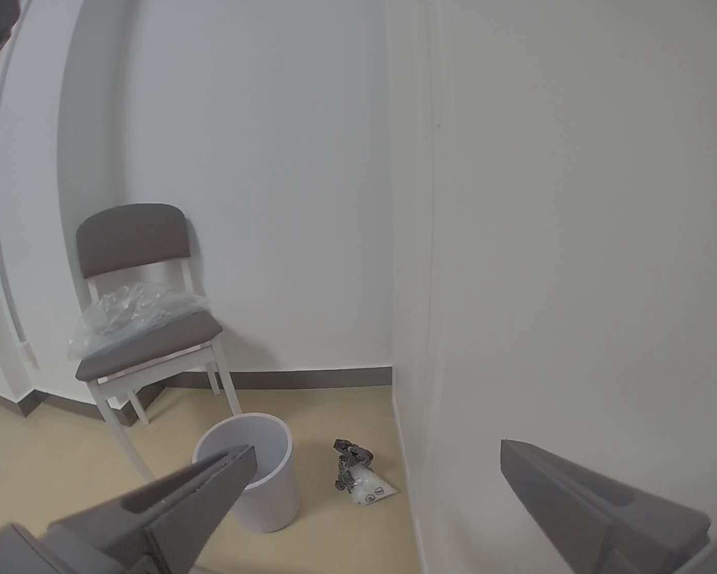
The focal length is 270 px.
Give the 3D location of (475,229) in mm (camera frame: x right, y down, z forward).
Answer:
(94, -48, 203)

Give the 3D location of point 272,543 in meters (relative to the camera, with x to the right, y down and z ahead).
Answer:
(-0.219, 0.601, 0.446)

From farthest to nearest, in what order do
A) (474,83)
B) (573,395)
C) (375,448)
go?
(375,448) > (474,83) > (573,395)

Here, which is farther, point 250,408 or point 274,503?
point 250,408

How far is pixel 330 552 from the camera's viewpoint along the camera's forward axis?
43.1 centimetres

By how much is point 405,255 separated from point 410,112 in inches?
9.82

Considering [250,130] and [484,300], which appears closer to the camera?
[484,300]

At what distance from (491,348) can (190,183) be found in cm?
104.9

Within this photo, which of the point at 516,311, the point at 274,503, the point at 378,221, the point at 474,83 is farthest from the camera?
the point at 378,221

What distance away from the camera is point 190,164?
2.693 ft

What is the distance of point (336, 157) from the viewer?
82.9cm

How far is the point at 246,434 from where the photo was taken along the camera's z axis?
0.59 meters

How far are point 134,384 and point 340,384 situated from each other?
75.0cm

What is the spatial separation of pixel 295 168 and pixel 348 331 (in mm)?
607

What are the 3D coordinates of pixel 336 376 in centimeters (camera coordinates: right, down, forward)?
(-9.1, 36.7, 105.0)

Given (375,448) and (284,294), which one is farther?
(284,294)

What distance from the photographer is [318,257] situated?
3.020ft

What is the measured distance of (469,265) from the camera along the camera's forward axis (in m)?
0.22

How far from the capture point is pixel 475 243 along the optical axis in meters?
0.20

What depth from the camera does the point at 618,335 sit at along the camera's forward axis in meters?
0.07

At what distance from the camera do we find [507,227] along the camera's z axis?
156 millimetres

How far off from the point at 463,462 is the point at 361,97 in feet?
3.20

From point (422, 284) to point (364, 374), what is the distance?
770mm
